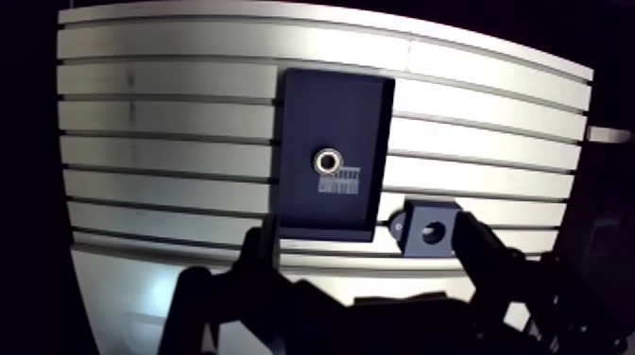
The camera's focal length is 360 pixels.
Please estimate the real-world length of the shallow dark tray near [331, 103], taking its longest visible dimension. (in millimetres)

About 207 mm

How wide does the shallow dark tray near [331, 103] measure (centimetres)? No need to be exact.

About 14 cm

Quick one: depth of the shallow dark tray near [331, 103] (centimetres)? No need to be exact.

About 43 cm

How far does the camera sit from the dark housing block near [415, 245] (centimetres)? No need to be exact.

About 47 cm

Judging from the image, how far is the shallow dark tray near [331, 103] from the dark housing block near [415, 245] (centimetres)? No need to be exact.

About 22 cm

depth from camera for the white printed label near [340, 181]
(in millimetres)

About 456 mm

